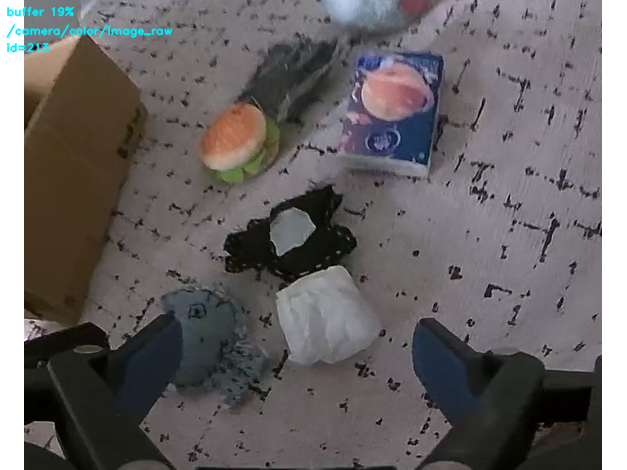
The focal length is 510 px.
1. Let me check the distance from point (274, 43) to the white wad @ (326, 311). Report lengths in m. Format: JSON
{"answer_m": 0.247}
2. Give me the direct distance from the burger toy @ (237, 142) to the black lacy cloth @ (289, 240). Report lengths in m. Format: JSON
{"answer_m": 0.076}
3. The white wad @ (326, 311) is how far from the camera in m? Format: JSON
{"answer_m": 0.233}
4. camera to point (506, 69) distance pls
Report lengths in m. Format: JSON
{"answer_m": 0.285}
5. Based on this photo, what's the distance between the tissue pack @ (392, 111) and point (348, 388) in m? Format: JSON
{"answer_m": 0.146}
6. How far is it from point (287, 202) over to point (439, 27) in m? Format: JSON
{"answer_m": 0.172}
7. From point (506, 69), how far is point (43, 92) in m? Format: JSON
{"answer_m": 0.363}
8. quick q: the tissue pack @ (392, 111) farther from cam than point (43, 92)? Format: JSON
{"answer": false}
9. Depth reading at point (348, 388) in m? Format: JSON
{"answer_m": 0.241}
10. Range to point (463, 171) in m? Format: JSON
{"answer_m": 0.269}
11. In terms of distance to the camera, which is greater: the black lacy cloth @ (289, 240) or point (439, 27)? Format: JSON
{"answer": "point (439, 27)"}
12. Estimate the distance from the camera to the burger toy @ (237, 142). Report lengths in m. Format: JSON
{"answer_m": 0.301}
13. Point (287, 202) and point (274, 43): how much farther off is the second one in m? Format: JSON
{"answer_m": 0.108}
